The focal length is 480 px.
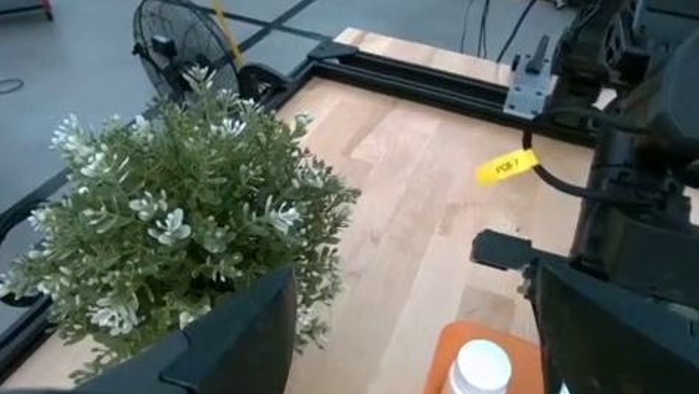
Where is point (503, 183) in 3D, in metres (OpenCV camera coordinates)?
(0.181, -0.016, 0.552)

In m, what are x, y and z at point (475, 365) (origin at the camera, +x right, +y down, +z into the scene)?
(0.082, 0.108, 0.304)

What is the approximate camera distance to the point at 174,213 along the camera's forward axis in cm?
22.8

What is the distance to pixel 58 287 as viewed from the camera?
0.24 metres

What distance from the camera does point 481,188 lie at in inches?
21.50

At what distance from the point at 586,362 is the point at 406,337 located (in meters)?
0.33

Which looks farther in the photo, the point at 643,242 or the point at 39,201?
the point at 39,201

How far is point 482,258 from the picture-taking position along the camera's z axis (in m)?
0.29

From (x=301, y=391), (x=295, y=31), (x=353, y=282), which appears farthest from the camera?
(x=295, y=31)

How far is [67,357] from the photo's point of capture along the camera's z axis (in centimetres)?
38.1

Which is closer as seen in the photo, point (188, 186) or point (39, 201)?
point (188, 186)

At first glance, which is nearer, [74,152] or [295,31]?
[74,152]

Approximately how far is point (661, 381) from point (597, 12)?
547mm

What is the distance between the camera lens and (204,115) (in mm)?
266

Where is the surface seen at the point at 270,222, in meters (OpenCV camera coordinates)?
(-0.040, 0.013, 0.246)

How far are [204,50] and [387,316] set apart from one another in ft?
4.86

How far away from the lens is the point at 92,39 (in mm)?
2606

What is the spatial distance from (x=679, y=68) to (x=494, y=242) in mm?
132

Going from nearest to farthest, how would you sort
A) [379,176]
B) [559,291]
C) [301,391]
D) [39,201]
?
[559,291]
[301,391]
[379,176]
[39,201]

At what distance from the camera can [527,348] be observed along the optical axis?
33.4 centimetres

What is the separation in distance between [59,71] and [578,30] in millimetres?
2496

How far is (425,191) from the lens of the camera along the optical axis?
0.54 metres

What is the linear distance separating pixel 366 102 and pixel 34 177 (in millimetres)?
1627
